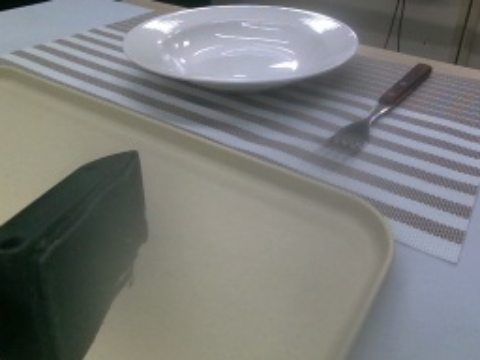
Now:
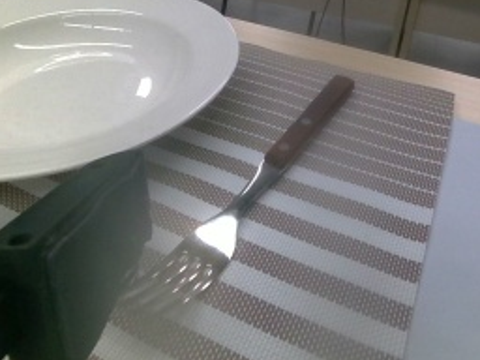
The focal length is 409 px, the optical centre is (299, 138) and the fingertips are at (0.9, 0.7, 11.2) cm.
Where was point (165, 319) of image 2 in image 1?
[335, 161]
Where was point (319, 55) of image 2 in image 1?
[400, 60]
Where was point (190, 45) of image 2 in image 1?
[322, 40]
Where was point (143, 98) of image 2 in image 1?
[292, 68]
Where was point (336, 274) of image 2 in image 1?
[434, 154]
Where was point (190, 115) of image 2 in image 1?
[327, 69]
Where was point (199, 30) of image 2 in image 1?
[327, 32]
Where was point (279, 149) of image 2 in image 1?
[388, 95]
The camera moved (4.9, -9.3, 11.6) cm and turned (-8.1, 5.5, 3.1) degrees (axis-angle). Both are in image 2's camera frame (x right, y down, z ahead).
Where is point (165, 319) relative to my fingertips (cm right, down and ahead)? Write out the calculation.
Match in image 1: (335, 161)
Lens distortion: small
Without the rotation = (335, 161) rotated by (8.1, -5.5, -3.1) degrees = (295, 102)
Disparity in y = 102 - 319 = -217 px
Pixels from centre = 102 - 138 = -36 px
Depth = (focal length * move down - pixels from centre * move ahead) / disparity = (409 * (-9.3) - (-36) * 11.6) / (-217) = (-3803.7 - (-417.6)) / (-217) = -3386.1 / (-217) = 15.6 cm
Right of the camera = (x - centre x) * depth / focal length = (165 - 299) * 15.6 / 409 = -5.1 cm
Down from the camera = (y - centre y) * depth / focal length = (319 - 138) * 15.6 / 409 = 6.9 cm
From the fingertips = (right, down, depth) - fingertips = (-5.1, 6.9, 15.6) - (0.9, 0.7, 11.2) = (-6.0, 6.2, 4.4) cm
Would closing now pinch that exact spot? no
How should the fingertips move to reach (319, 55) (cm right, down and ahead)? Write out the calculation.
Match in image 1: (400, 60)
Lens distortion: small
Without the rotation = (400, 60) rotated by (8.1, -5.5, -3.1) degrees = (356, -4)
Disparity in y = -4 - 55 = -59 px
Pixels from centre = -4 - 138 = -142 px
Depth = (focal length * move down - pixels from centre * move ahead) / disparity = (409 * (-9.3) - (-142) * 11.6) / (-59) = (-3803.7 - (-1647.2)) / (-59) = -2156.5 / (-59) = 36.6 cm
Right of the camera = (x - centre x) * depth / focal length = (319 - 299) * 36.6 / 409 = 1.8 cm
Down from the camera = (y - centre y) * depth / focal length = (55 - 138) * 36.6 / 409 = -7.4 cm
From the fingertips = (right, down, depth) - fingertips = (1.8, -7.4, 36.6) - (0.9, 0.7, 11.2) = (0.9, -8.1, 25.4) cm
Would closing now pinch that exact spot? no
